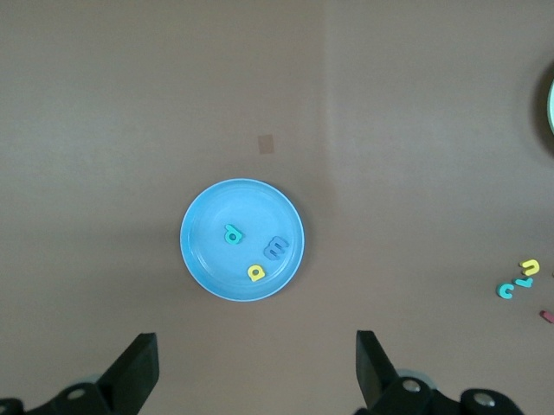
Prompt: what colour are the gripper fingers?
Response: Black

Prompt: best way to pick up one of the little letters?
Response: Pinch it gently by its edges

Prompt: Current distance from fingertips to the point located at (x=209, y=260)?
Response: 15.9 in

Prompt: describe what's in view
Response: A round plate sits on a plain tan surface with three small letter-shaped pieces on it. A few more small colourful pieces lie off to the right, and the edge of another object is cut off at the right side. Two dark gripper fingers show at the bottom.

